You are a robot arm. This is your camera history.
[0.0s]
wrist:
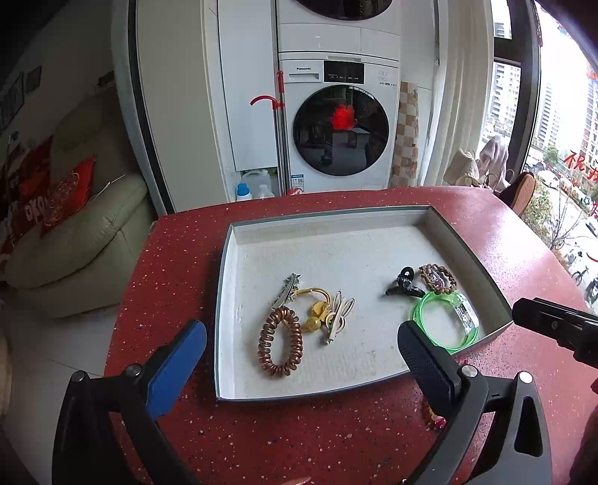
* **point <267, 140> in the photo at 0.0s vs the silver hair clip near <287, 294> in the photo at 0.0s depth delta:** 81.3 centimetres
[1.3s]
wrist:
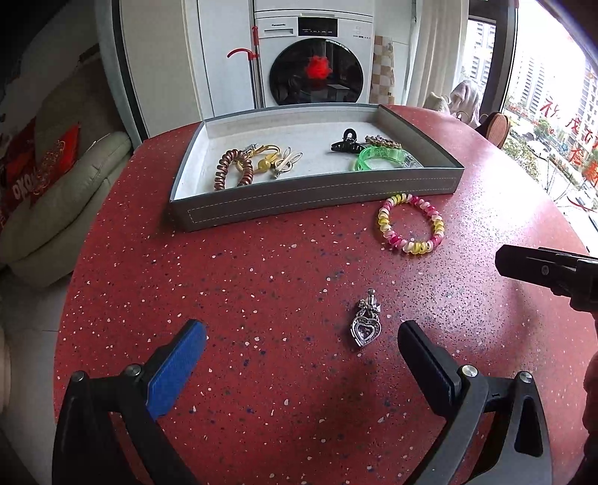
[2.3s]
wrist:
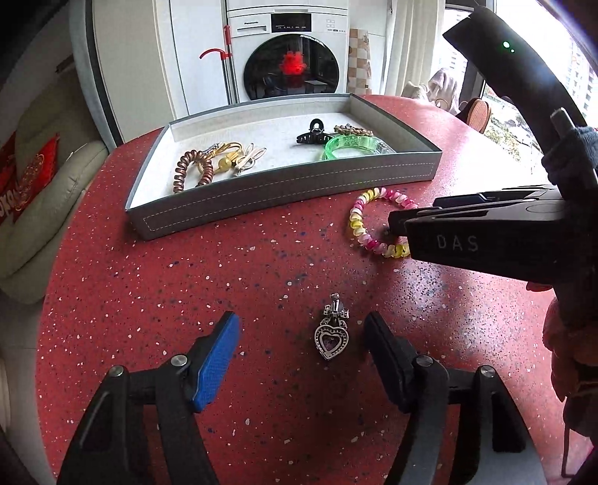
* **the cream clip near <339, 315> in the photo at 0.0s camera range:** 21.7 centimetres
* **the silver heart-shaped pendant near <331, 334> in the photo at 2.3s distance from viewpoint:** 11.7 centimetres
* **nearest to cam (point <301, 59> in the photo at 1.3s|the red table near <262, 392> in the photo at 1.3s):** the red table near <262, 392> in the photo at 1.3s
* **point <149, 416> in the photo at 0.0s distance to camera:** 4.4 centimetres
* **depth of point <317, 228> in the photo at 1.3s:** 18.6 centimetres
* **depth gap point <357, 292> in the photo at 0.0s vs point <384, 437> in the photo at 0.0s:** 10.5 centimetres
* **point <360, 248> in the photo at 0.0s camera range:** 28.7 centimetres
